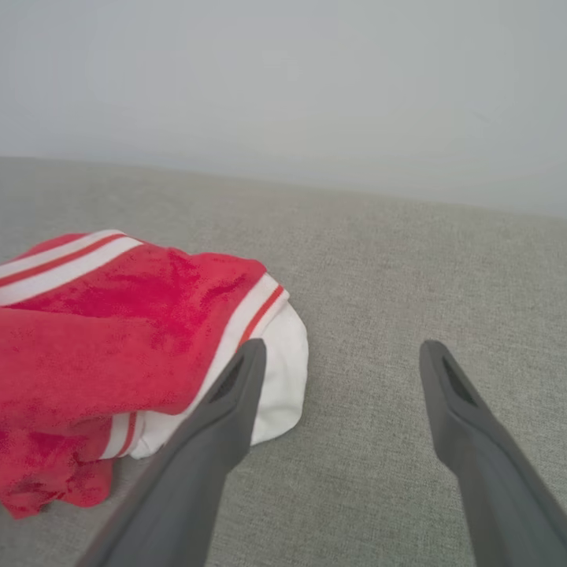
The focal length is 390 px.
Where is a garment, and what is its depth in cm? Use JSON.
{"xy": [31, 371], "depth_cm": 14.3}
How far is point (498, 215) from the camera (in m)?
0.363
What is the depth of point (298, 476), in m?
0.193
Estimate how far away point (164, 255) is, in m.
0.200
